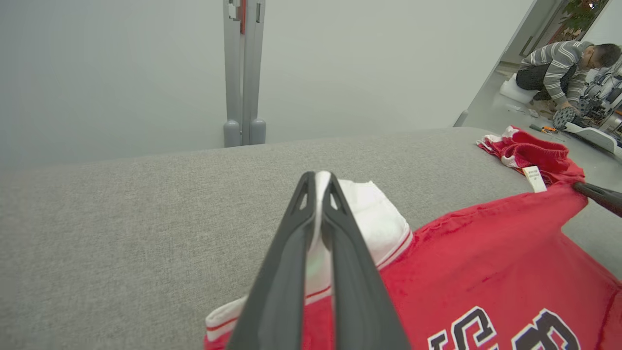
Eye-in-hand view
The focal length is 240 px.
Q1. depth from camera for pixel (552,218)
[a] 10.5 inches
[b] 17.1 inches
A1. a

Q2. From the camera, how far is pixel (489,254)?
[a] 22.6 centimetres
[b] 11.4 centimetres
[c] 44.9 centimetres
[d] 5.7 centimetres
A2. a

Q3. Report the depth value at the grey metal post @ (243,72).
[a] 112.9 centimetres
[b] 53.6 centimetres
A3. b

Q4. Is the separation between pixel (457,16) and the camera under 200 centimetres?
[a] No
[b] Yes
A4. b

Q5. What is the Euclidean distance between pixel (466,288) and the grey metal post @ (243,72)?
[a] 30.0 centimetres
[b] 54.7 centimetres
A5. b

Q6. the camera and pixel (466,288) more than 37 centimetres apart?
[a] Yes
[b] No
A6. b

